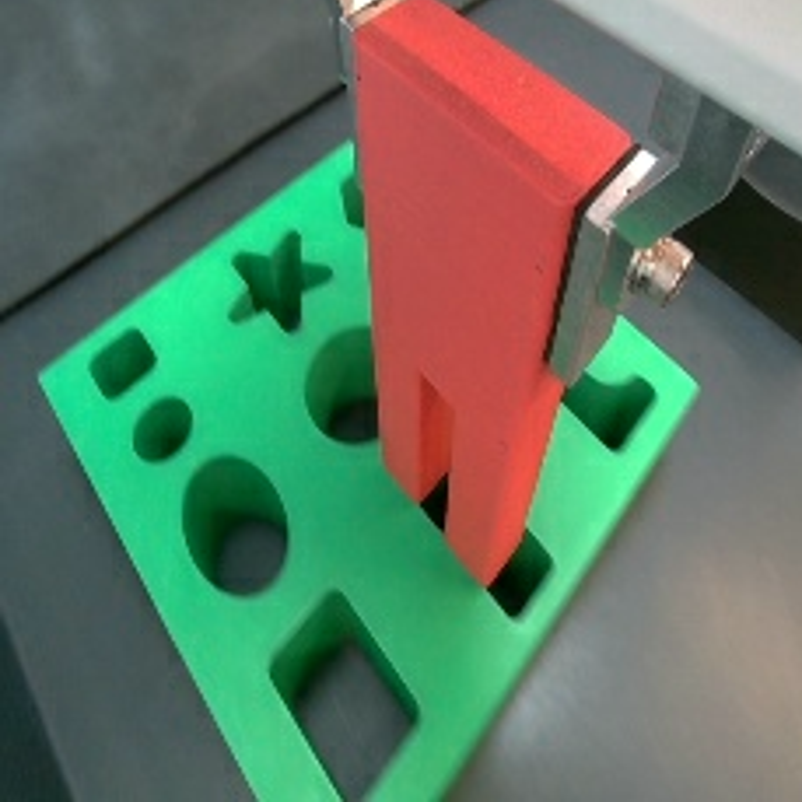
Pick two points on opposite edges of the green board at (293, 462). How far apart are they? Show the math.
Real size ≈ 24.3 cm
Endpoints: (95, 333), (547, 628)
Size in pixels = √((547 − 95)² + (628 − 333)²) = 540 px
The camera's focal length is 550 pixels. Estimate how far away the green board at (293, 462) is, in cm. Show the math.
Depth = focal length × real size / size in pixels = 550 × 24.3 / 540 = 24.8 cm
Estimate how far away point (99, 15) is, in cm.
35.8
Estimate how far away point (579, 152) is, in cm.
10.9
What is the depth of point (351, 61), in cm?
13.3
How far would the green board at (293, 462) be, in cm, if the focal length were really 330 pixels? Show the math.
Depth = focal length × real size / size in pixels = 330 × 24.3 / 540 = 14.8 cm
